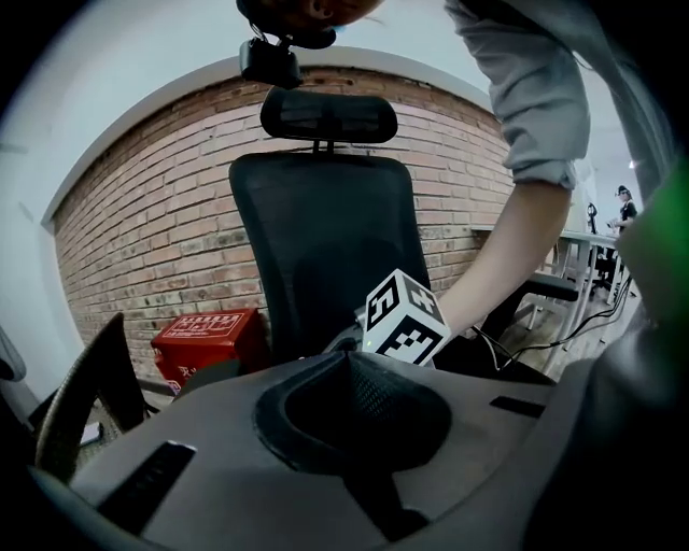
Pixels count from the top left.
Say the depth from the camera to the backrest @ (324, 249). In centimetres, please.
40 cm.

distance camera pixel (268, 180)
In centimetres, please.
37 cm.

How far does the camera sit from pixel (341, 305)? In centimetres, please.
41 cm.

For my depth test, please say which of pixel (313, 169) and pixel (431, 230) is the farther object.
Pixel (431, 230).

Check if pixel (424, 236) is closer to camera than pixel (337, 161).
No.

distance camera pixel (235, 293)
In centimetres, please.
58 cm.

